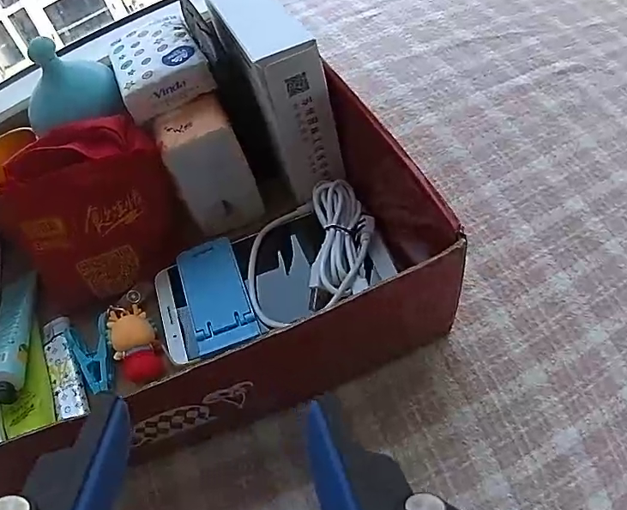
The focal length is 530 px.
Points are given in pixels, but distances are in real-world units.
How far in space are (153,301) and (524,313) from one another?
22.2 cm

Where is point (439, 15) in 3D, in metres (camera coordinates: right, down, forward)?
(0.126, -0.224, 0.452)

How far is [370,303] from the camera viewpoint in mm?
209

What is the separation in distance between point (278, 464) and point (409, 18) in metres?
0.40

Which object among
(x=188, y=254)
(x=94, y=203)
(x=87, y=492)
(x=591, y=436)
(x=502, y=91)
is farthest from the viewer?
(x=502, y=91)

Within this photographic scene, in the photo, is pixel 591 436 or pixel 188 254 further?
pixel 188 254

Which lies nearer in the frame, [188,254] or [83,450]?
[83,450]

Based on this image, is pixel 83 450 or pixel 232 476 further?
pixel 232 476

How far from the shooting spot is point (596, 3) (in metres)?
0.44

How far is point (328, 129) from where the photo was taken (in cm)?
29.6

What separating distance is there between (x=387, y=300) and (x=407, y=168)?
0.06m

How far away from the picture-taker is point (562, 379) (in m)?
0.25

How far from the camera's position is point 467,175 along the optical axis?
0.34 meters

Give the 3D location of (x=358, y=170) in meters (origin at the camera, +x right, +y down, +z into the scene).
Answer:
(0.027, -0.049, 0.305)

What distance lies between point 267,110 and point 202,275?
0.337ft

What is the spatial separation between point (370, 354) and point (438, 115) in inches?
8.05

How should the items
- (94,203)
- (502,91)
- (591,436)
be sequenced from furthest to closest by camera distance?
(502,91) > (94,203) > (591,436)

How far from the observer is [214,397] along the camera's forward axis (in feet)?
0.73

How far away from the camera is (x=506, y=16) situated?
1.437 feet

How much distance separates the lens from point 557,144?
0.34 m

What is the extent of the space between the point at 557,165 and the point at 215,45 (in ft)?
0.78

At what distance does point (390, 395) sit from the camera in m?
0.27

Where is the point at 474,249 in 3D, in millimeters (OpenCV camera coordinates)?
(98, -4, 307)
